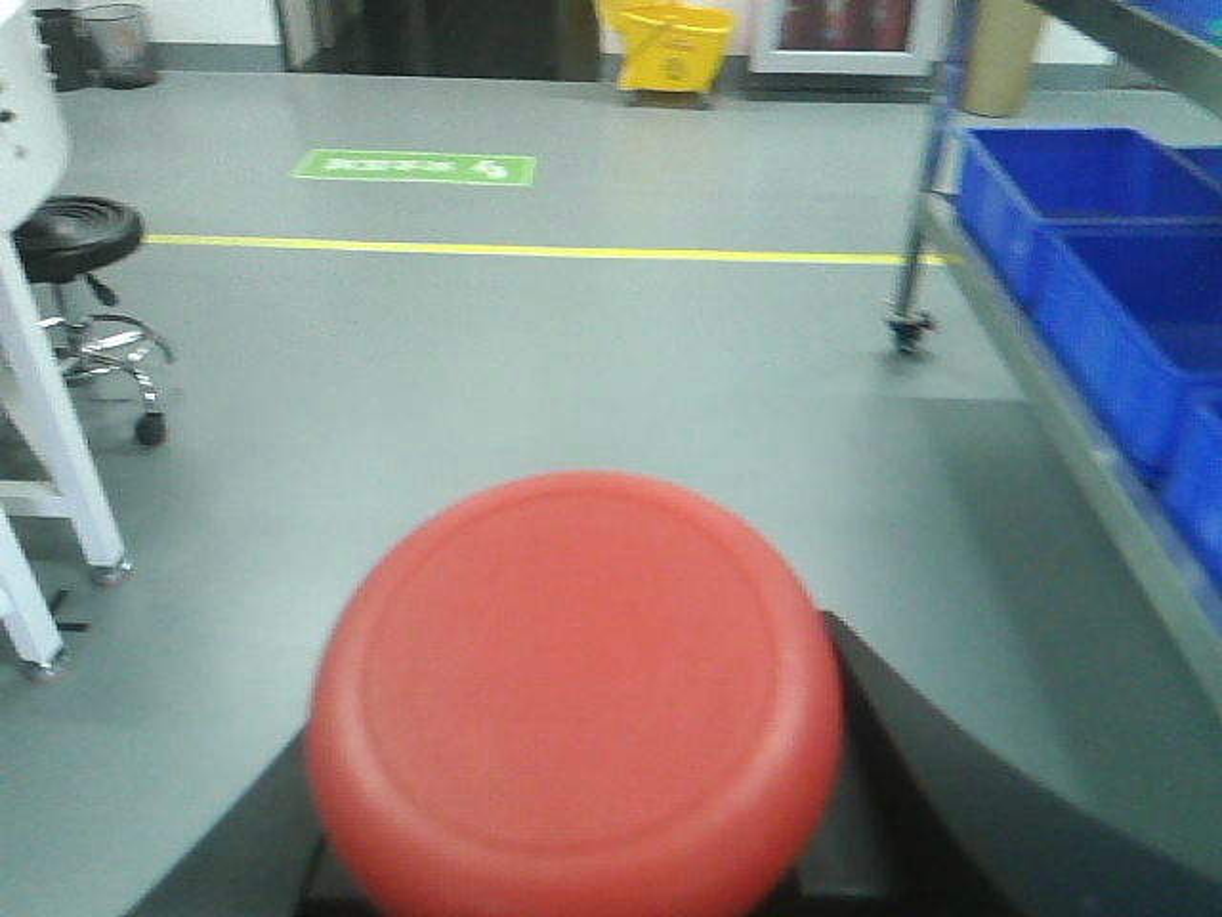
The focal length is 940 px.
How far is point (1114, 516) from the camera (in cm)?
119.7
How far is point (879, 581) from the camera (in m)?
1.647
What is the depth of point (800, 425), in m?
2.029
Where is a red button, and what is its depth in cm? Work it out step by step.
Pixel: (575, 717)
Edge pixels: (316, 694), (839, 694)
Size in pixels = 839 - 316 = 523 px
Real size ~ 4.4 cm
Distance = focal length * real size / size in pixels = 940 * 4.4 / 523 = 7.9 cm
